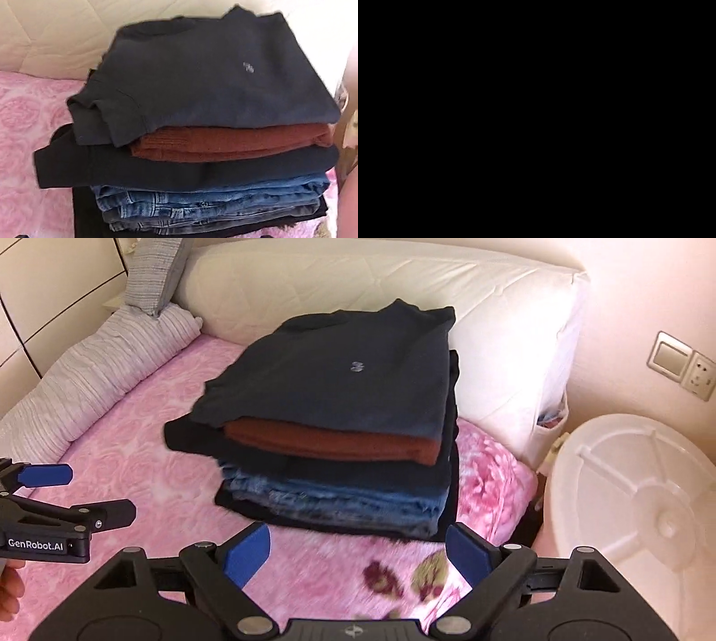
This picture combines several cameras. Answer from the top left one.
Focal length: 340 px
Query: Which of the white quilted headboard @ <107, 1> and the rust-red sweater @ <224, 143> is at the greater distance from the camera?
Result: It's the white quilted headboard.
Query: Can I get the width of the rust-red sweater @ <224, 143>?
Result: The rust-red sweater @ <224, 143>: about 33 mm.
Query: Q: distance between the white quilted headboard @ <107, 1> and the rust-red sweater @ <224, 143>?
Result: The distance is about 460 mm.
